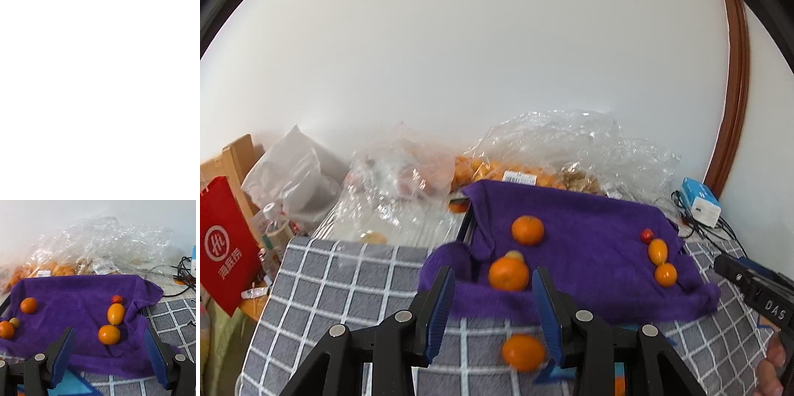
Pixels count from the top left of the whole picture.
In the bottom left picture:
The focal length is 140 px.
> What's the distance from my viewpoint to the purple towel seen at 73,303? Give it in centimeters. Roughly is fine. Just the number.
31
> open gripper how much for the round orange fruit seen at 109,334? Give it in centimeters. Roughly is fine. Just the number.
3
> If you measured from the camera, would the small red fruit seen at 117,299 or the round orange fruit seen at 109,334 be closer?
round orange fruit
